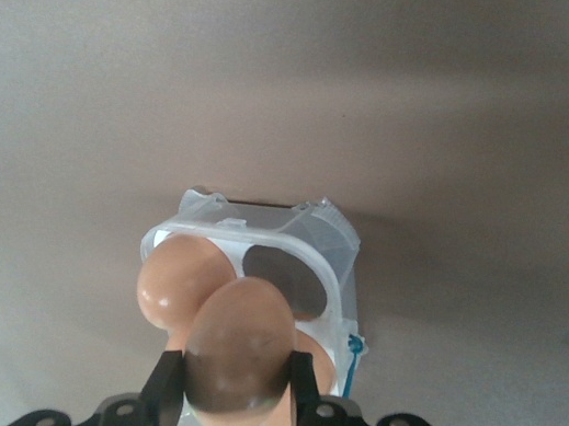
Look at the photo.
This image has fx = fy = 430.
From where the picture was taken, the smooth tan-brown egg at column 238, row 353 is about 14.2 centimetres away.
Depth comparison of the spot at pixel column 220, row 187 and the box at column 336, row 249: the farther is the spot at pixel column 220, row 187.
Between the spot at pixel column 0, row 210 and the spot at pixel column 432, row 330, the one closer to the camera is the spot at pixel column 432, row 330.
